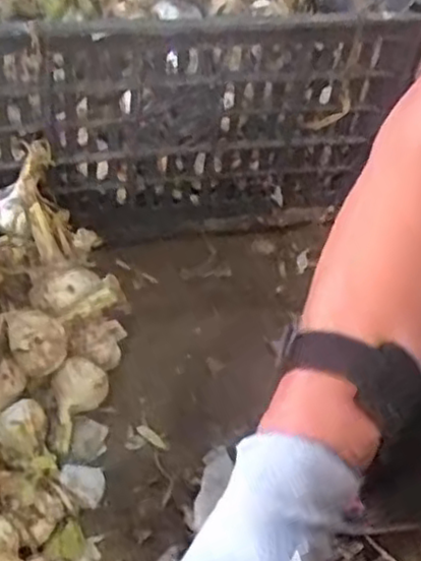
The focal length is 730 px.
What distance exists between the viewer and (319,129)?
2.165 feet

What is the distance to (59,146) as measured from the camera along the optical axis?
61.3cm

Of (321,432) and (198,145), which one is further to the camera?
(198,145)

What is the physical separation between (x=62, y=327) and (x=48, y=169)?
0.15 meters

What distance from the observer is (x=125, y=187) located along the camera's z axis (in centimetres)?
65.7

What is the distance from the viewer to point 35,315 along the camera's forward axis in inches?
20.82

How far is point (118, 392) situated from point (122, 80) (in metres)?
0.26

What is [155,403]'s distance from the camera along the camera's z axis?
1.876 ft

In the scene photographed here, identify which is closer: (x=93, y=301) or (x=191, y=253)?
(x=93, y=301)

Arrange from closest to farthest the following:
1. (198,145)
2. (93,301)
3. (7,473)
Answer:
(7,473), (93,301), (198,145)

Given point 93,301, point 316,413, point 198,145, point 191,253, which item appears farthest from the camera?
point 191,253

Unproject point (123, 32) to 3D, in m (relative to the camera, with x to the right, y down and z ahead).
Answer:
(-0.063, -0.179, 0.522)

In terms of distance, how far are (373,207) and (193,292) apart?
0.33 meters

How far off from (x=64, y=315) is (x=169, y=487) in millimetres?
146

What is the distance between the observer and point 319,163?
70.0 centimetres

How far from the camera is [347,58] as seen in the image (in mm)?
602

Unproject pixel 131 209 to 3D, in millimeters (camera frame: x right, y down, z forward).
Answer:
(-73, -66, 674)

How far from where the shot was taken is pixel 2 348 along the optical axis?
1.658ft

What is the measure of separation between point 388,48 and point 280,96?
0.10 m

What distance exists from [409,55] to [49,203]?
333 millimetres

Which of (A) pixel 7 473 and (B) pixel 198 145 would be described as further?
(B) pixel 198 145

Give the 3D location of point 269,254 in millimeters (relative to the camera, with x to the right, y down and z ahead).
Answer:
(59, -26, 717)

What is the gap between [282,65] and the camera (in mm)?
601
